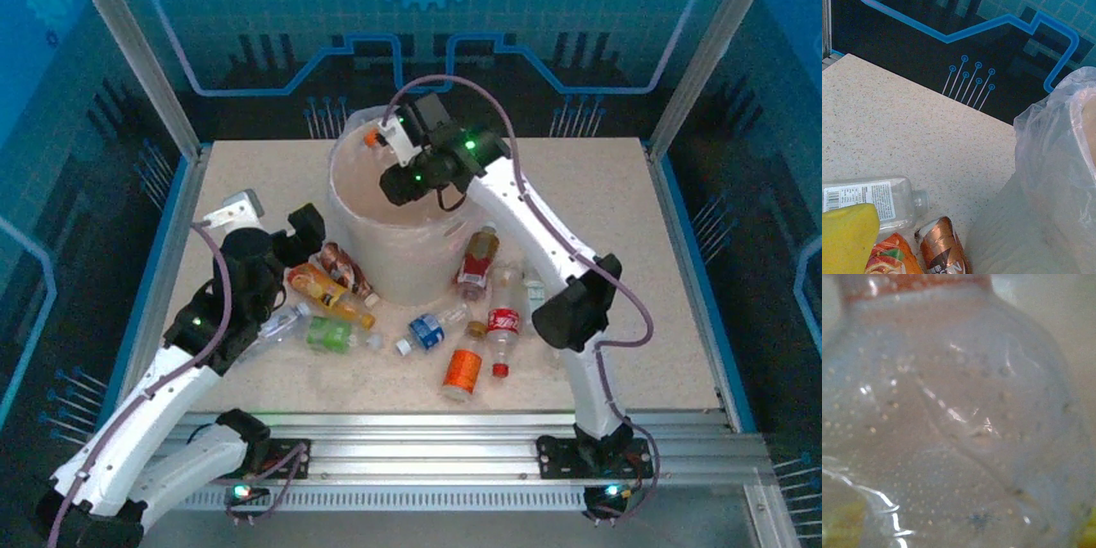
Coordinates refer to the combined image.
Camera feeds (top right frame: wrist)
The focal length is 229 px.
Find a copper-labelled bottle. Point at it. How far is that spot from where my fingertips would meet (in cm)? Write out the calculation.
Where the fingertips would meet: pixel (990, 216), depth ≈ 9.3 cm
Copper-labelled bottle: pixel (941, 248), depth ≈ 31.1 cm
Forward = object depth − fingertip depth = 31.1 − 9.3 = 21.8 cm
Right of the fingertips ≈ -6.4 cm
Down from the fingertips ≈ 12.4 cm
Straight-line distance = √(forward² + right² + down²) = √(21.8² + (-6.4)² + 12.4²) = 25.9 cm
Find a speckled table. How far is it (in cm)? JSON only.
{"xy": [887, 126], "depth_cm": 47.8}
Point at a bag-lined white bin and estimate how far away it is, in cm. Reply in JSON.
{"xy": [1051, 180], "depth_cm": 18.4}
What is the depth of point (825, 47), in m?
0.562
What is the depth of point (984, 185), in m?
0.486
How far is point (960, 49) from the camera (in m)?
0.545
